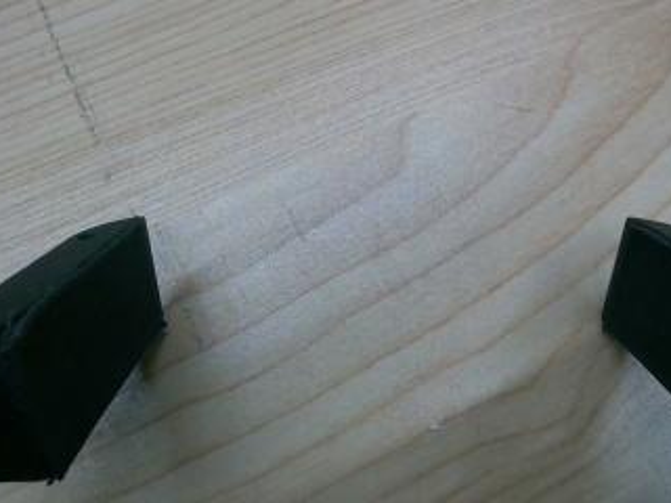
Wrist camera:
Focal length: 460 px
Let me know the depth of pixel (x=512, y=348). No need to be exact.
10 cm
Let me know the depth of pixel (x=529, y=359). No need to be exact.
10 cm
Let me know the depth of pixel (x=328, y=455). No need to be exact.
9 cm
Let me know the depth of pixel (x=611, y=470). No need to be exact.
9 cm
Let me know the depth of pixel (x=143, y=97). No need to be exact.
12 cm
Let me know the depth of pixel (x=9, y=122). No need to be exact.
12 cm
